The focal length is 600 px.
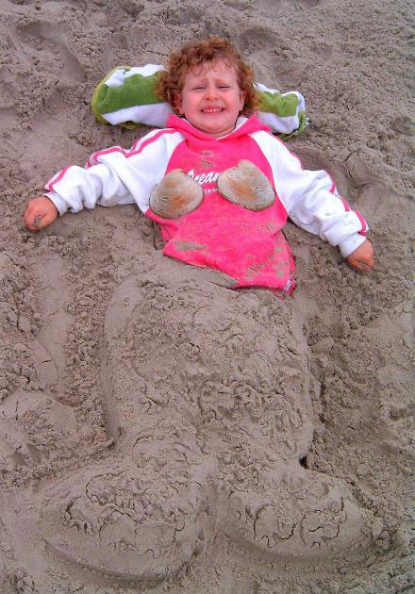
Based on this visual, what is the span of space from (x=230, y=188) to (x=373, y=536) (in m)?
1.47

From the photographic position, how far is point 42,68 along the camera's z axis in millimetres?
2980

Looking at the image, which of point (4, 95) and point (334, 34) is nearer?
point (4, 95)

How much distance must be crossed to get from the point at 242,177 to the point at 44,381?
119 cm

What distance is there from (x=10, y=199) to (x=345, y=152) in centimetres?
160

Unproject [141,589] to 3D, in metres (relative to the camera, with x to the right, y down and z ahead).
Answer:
(-0.19, 0.85, 1.73)

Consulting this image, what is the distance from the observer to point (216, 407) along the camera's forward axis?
6.56 ft

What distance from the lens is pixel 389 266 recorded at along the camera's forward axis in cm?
268

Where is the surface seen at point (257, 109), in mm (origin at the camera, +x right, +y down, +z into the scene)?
(240, -907, 2885)

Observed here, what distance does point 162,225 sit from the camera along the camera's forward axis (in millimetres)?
2631

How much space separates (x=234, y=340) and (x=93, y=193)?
0.98 m

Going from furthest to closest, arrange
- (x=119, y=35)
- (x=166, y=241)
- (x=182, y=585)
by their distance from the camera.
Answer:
(x=119, y=35), (x=166, y=241), (x=182, y=585)

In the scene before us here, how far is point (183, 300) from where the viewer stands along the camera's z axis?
219cm

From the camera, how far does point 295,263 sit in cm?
269

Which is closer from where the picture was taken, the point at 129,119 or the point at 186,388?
the point at 186,388

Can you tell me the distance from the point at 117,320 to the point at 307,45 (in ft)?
6.81

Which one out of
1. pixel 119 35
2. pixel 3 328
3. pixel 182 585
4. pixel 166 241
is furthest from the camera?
pixel 119 35

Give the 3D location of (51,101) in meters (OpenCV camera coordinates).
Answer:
(-0.77, -0.97, 2.94)

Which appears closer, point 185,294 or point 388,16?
point 185,294

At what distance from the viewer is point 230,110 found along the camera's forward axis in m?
2.71

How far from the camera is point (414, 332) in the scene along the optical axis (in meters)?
2.52

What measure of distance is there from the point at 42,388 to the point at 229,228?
981 millimetres

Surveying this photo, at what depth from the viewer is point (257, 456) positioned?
6.42 ft
